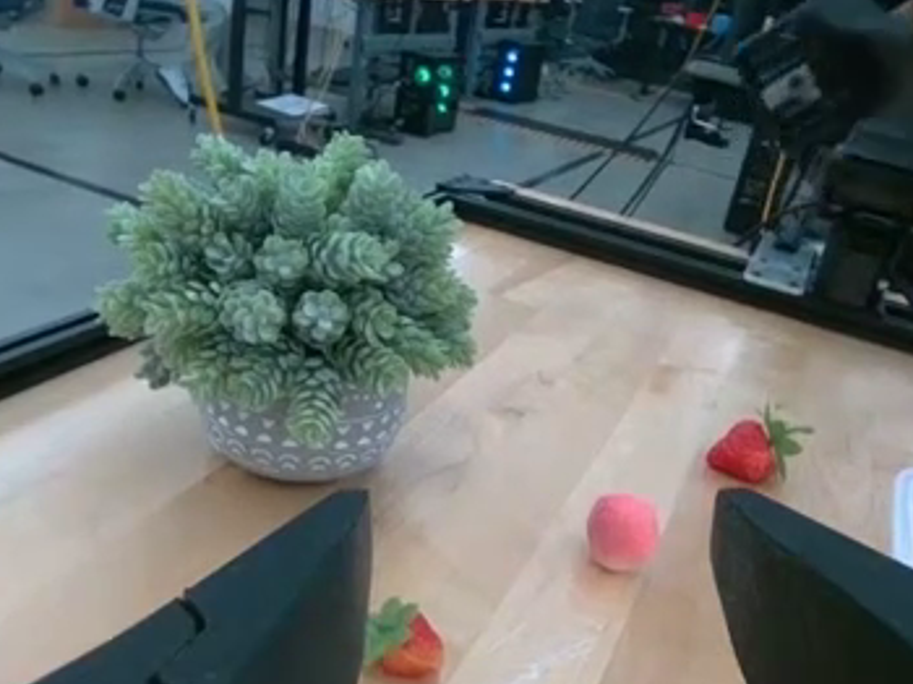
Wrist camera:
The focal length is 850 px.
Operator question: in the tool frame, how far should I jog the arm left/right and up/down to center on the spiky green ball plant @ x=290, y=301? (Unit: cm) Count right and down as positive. -7.9, 2.2
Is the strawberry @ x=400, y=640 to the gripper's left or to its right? left
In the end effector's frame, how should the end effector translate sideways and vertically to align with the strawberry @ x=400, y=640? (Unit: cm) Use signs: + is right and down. -3.5, 12.0
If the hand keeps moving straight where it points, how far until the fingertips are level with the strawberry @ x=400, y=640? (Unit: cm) 13.8
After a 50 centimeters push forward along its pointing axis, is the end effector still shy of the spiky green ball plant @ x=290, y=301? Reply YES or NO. NO.
